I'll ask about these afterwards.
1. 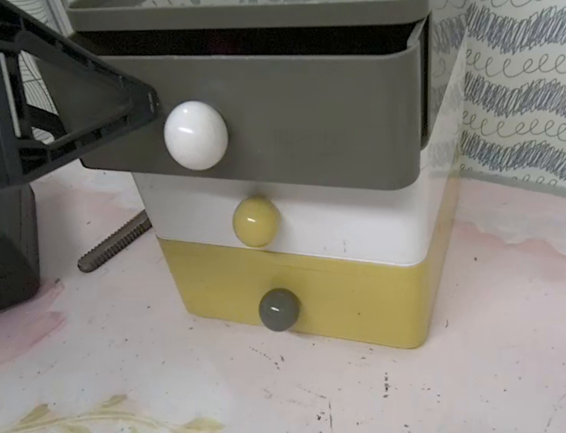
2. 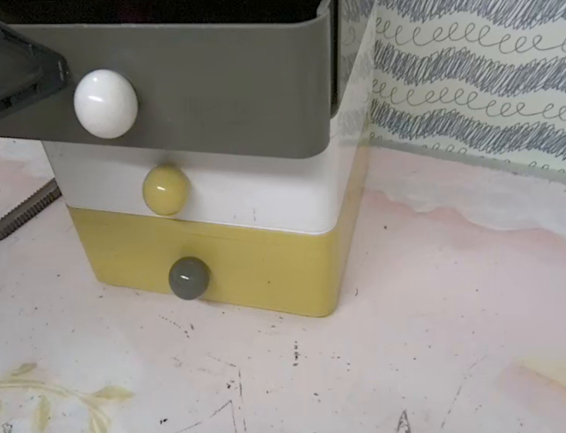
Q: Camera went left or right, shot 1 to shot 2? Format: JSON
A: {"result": "right"}
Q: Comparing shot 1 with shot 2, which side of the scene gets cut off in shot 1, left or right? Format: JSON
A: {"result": "right"}
